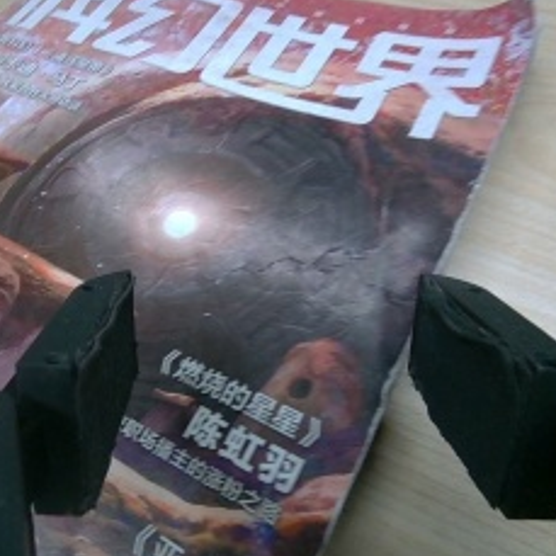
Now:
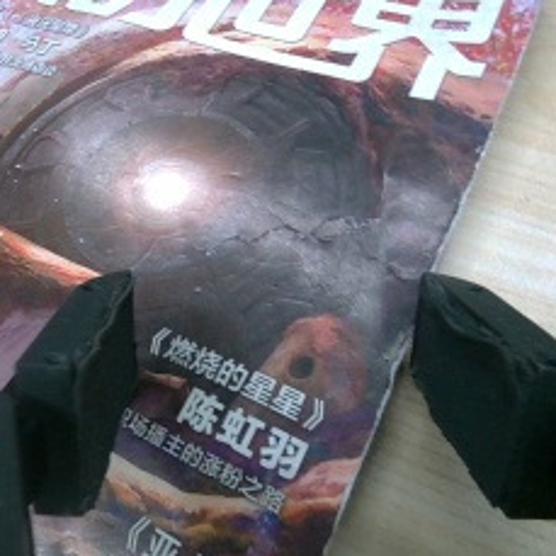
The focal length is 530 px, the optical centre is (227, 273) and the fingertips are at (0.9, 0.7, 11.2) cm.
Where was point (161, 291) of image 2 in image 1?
[173, 315]
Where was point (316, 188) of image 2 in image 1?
[319, 222]
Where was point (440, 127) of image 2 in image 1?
[437, 163]
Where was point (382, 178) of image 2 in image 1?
[381, 211]
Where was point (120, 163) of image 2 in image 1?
[138, 195]
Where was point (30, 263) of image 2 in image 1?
[52, 284]
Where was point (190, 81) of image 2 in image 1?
[206, 121]
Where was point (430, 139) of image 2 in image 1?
[427, 175]
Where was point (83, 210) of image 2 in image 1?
[103, 237]
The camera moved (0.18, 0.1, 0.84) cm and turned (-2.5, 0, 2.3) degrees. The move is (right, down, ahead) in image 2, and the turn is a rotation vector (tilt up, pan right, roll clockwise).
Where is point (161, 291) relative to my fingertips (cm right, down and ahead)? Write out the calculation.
Same point in image 1: (173, 315)
Lens distortion: small, but the shift is too small to rely on once the turn is undone
Depth ≈ 9.9 cm
Right of the camera = (x − centre x) × depth / focal length = (161 − 227) × 9.9 / 530 = -1.2 cm
Down from the camera = (y − centre y) × depth / focal length = (291 − 273) × 9.9 / 530 = 0.3 cm
From the fingertips = (right, down, depth) − fingertips = (-1.2, 0.3, 9.9) − (0.9, 0.7, 11.2) = (-2.1, -0.4, -1.3) cm
Between the fingers? maybe
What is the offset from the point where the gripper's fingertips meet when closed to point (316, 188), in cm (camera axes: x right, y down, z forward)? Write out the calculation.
Same point in image 1: (319, 222)
Lens distortion: small
With the camera's turn undone = (319, 222) rotated by (2.5, 0, -2.3) degrees = (317, 195)
Disparity in y = 195 − 188 = 7 px, too small to triangulate
Depth ≈ 10.9 cm
Right of the camera = (x − centre x) × depth / focal length = (316 − 227) × 10.9 / 530 = 1.8 cm
Down from the camera = (y − centre y) × depth / focal length = (188 − 273) × 10.9 / 530 = -1.7 cm
From the fingertips = (right, down, depth) − fingertips = (1.8, -1.7, 10.9) − (0.9, 0.7, 11.2) = (0.9, -2.4, -0.3) cm
Between the fingers? no
